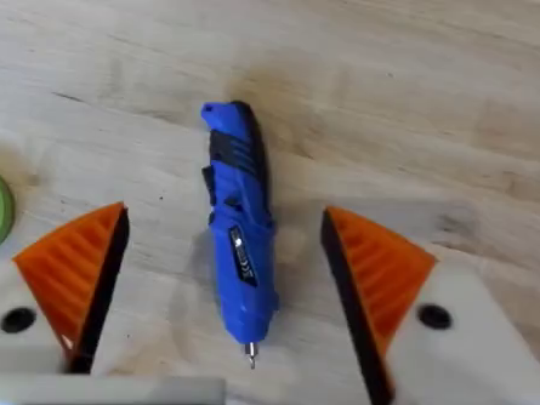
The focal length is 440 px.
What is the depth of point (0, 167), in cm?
42.2
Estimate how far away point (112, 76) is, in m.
0.418
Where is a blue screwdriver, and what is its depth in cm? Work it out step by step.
Location: (237, 176)
Endpoints: (228, 103), (256, 356)
Size in the image = sqrt((256 - 228)^2 + (356 - 103)^2) = 255 px
True size: about 21.8 cm
Depth = focal length * true size / size in the image = 440 * 21.8 / 255 = 37.6 cm
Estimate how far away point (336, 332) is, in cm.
39.0
